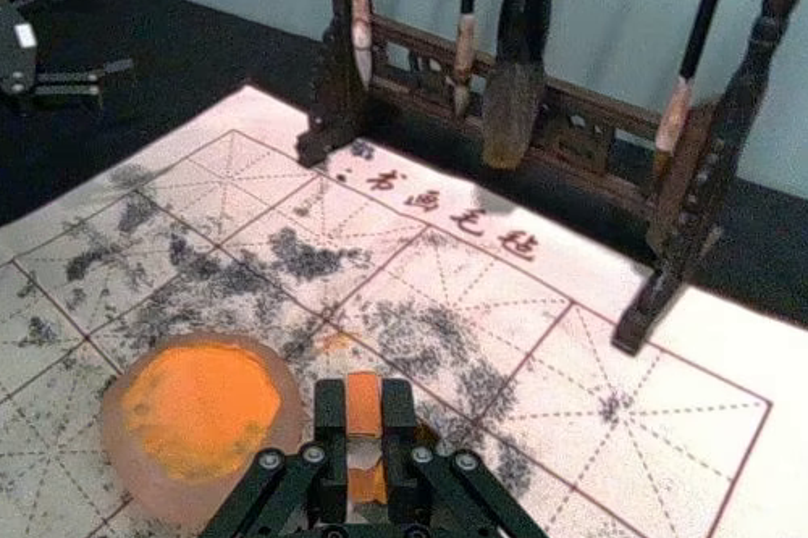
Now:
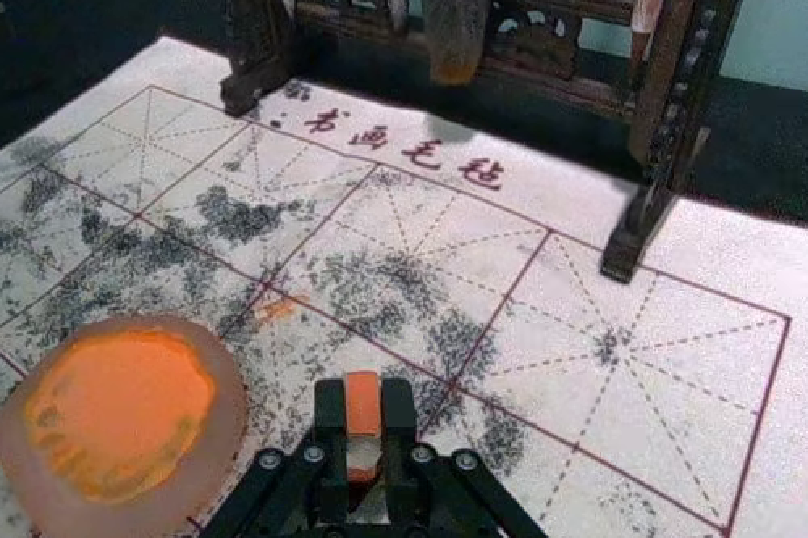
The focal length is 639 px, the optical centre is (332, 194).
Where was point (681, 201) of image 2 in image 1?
[690, 289]
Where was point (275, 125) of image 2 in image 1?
[341, 179]
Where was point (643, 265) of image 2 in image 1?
[650, 342]
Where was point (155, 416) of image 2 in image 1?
[230, 417]
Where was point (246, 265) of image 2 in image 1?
[308, 301]
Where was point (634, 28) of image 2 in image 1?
[657, 144]
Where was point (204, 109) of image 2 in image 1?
[279, 157]
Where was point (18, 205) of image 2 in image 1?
[116, 224]
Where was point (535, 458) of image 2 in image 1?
[539, 492]
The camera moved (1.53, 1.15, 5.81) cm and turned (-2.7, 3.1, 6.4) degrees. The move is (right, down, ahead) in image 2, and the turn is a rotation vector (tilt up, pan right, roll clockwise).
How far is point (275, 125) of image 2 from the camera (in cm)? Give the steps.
Same point in image 1: (341, 179)
Lens distortion: small
Corrected for the turn = (341, 179) rotated by (2.7, -3.1, -6.4) degrees = (303, 150)
Disparity in x = 303 - 275 = 28 px
Pixels from centre = 303 - 332 = -29 px
Depth = (focal length · move right - pixels from centre · move ahead) / disparity = (639 · 1.53 - (-29) · 5.81) / 28 = (977.67 - (-168.49)) / 28 = 1146.16 / 28 = 40.9 cm
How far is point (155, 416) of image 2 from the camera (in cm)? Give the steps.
Same point in image 1: (230, 417)
Lens distortion: small
Corrected for the turn = (230, 417) rotated by (2.7, -3.1, -6.4) degrees = (220, 397)
Disparity in x = 220 - 155 = 65 px
Pixels from centre = 220 - 332 = -112 px
Depth = (focal length · move right - pixels from centre · move ahead) / disparity = (639 · 1.53 - (-112) · 5.81) / 65 = (977.67 - (-650.72)) / 65 = 1628.39 / 65 = 25.1 cm
